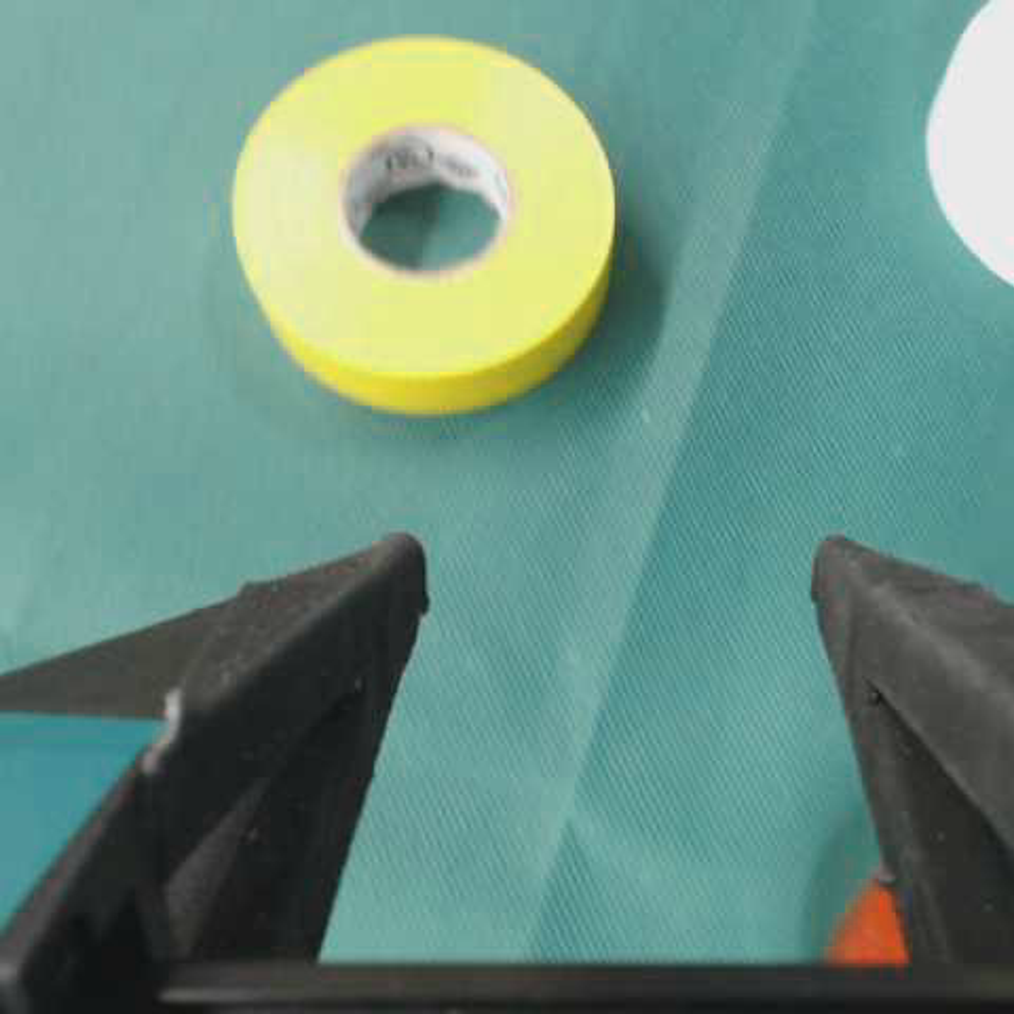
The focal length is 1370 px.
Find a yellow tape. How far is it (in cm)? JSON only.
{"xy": [396, 115], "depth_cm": 27.1}
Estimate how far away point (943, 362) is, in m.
0.290
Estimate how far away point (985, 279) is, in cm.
29.8
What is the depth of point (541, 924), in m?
0.247
